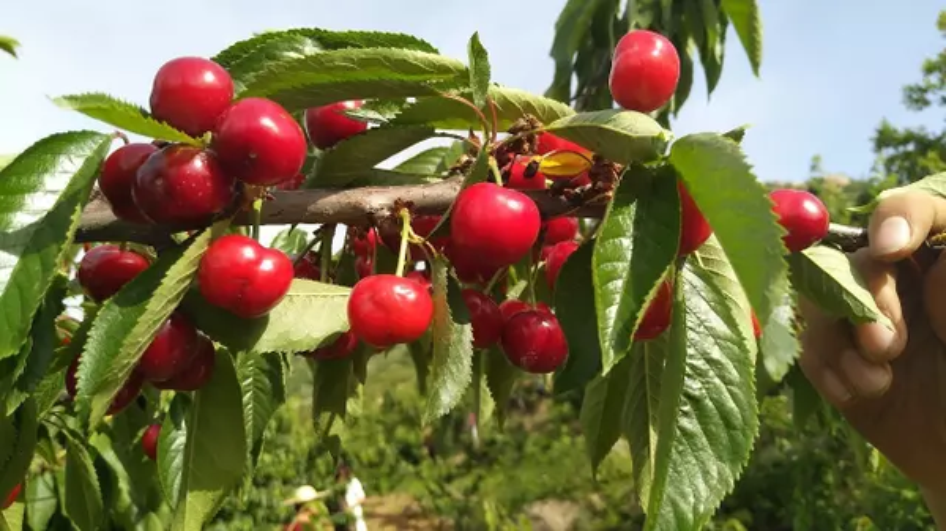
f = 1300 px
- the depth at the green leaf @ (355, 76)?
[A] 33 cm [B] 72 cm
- A
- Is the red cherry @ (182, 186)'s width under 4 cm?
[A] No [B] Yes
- B
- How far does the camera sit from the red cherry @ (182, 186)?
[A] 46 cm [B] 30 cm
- B
